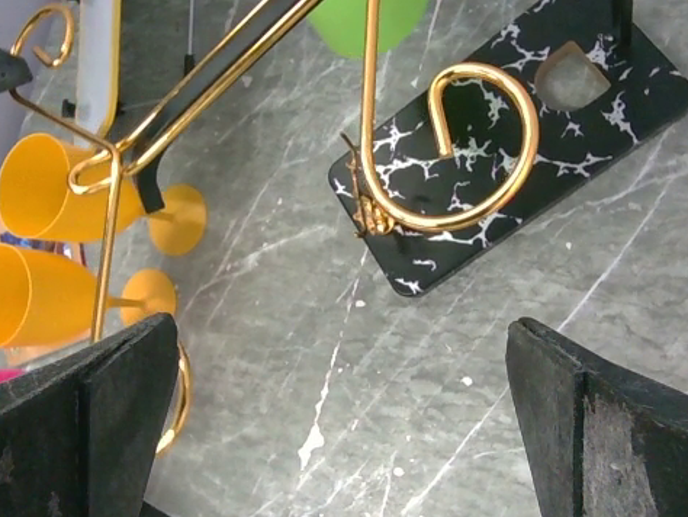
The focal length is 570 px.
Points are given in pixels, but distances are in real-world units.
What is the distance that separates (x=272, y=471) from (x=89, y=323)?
0.21m

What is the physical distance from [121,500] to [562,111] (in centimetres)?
41.0

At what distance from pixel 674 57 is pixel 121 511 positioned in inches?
18.21

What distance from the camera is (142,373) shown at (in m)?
0.12

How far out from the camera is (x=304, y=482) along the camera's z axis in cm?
49.8

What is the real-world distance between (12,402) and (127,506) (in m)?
0.04

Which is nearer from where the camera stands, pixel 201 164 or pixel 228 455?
pixel 228 455

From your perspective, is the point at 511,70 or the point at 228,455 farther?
the point at 228,455

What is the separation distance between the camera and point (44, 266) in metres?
0.45

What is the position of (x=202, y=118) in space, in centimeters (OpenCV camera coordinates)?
(-14.7, -14.6, 59.8)

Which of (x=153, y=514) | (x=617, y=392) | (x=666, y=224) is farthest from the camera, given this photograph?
(x=153, y=514)

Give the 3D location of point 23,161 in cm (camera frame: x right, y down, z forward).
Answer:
(-25.9, -7.8, 46.8)

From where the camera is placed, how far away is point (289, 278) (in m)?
0.53

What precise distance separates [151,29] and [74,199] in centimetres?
30.0

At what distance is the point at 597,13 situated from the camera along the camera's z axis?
421mm

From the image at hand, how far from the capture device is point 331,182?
0.51m

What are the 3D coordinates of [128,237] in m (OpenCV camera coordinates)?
(-0.232, -0.023, 0.621)

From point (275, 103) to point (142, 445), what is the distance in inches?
18.83

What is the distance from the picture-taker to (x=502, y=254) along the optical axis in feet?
1.47

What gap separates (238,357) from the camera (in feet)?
1.78

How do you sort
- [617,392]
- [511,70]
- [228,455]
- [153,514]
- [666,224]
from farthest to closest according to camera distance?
[153,514] → [228,455] → [511,70] → [666,224] → [617,392]

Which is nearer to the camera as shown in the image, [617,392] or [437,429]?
[617,392]

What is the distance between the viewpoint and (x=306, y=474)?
49.8 cm
